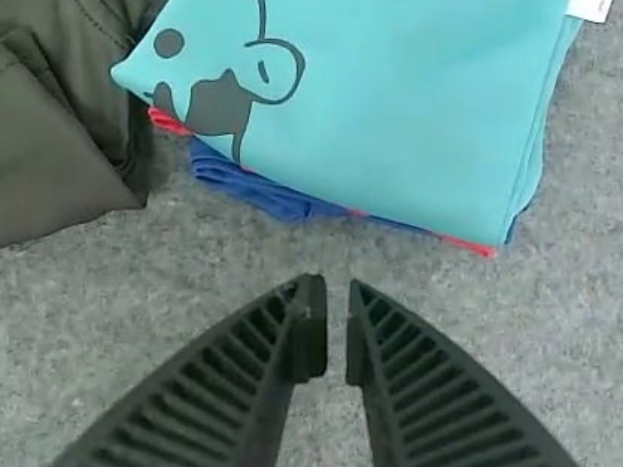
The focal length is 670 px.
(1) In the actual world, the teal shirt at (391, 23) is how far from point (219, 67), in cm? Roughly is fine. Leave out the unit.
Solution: 6
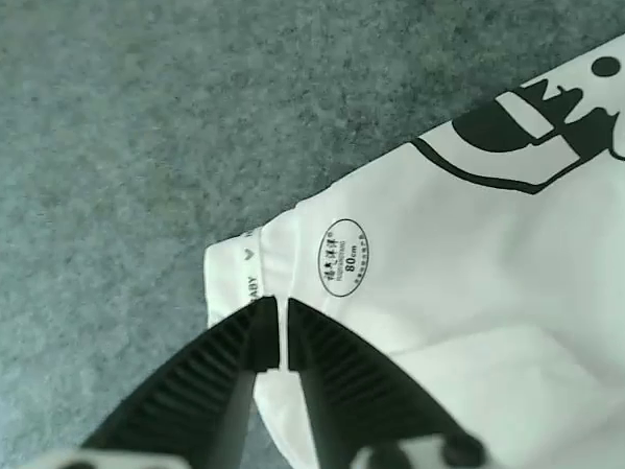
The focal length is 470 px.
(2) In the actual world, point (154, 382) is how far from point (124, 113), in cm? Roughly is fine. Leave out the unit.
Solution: 16
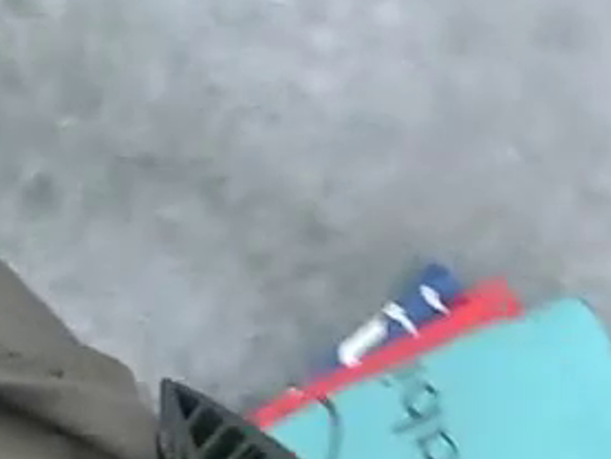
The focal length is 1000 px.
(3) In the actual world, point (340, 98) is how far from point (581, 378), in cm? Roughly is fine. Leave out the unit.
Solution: 12
